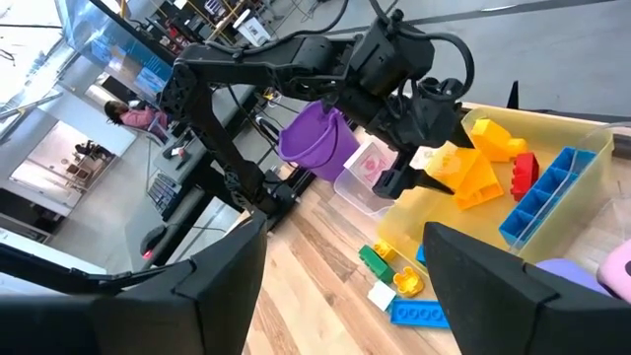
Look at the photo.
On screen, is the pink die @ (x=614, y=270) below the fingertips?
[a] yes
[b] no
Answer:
a
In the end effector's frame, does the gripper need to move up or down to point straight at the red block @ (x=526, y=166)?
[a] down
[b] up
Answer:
a
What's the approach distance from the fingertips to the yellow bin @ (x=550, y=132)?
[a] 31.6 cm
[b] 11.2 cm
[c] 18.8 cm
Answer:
a
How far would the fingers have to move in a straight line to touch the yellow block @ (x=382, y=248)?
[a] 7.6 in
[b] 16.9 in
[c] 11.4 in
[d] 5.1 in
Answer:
b
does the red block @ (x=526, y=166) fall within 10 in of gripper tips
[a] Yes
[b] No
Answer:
b
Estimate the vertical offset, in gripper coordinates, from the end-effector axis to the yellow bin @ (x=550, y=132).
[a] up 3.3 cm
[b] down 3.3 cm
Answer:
b
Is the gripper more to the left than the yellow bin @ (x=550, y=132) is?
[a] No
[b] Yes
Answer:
b
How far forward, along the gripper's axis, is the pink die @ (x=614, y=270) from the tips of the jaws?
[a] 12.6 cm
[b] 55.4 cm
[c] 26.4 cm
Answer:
a
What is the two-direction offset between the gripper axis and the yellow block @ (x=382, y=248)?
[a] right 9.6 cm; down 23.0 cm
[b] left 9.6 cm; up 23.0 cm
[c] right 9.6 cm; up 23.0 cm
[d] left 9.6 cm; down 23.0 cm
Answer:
a
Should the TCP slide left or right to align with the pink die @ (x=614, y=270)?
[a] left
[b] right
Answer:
b
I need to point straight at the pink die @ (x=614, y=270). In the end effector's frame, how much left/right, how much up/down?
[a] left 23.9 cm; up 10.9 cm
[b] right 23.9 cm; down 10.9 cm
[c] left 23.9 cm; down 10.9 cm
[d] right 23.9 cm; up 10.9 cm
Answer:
b
